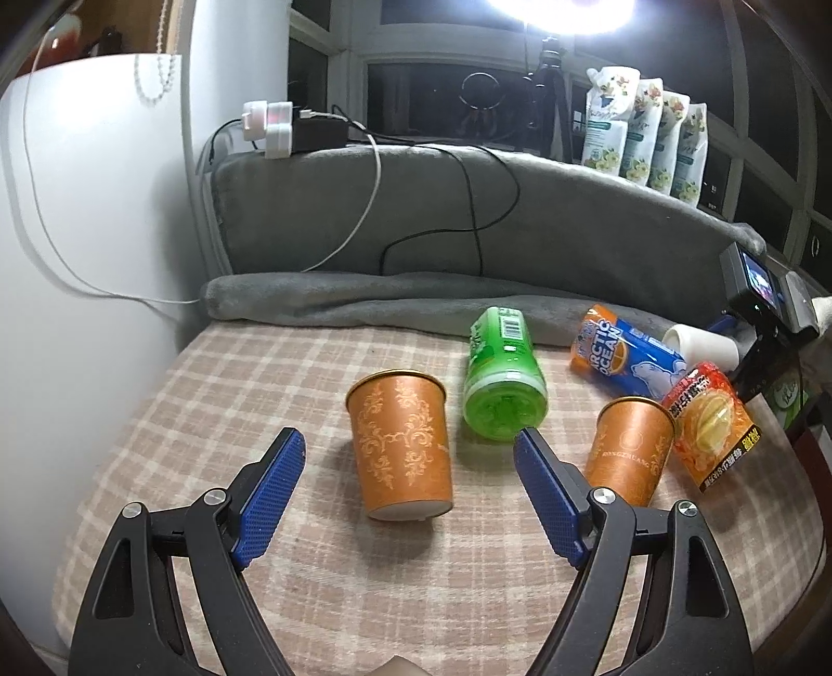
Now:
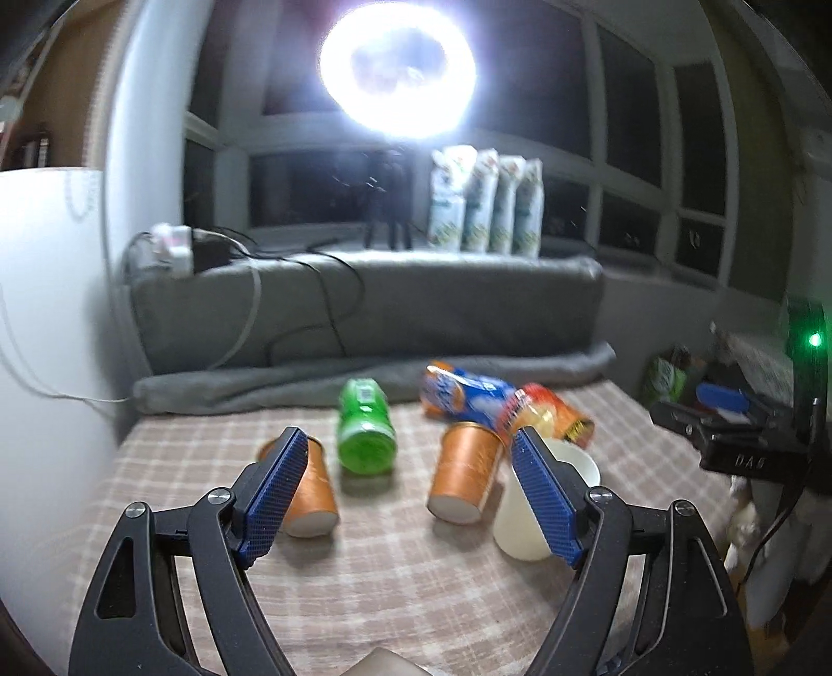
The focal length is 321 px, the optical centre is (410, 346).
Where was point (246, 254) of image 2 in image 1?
[366, 135]
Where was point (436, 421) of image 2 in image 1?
[582, 379]
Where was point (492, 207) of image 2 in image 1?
[654, 142]
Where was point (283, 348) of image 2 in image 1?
[403, 254]
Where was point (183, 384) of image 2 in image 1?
[266, 286]
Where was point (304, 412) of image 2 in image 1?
[420, 338]
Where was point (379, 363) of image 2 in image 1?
[526, 292]
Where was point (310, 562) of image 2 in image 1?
[393, 561]
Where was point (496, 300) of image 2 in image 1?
[665, 246]
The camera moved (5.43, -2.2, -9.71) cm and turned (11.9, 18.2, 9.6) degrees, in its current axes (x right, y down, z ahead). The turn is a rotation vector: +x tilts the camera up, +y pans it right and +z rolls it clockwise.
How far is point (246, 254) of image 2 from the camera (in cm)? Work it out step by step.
Same point in image 1: (366, 135)
Lens distortion: too large to triangulate
Estimated depth ≈ 42.0 cm
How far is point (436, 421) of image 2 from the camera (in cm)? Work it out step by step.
Same point in image 1: (582, 379)
Lens distortion: too large to triangulate
Estimated depth ≈ 43.1 cm
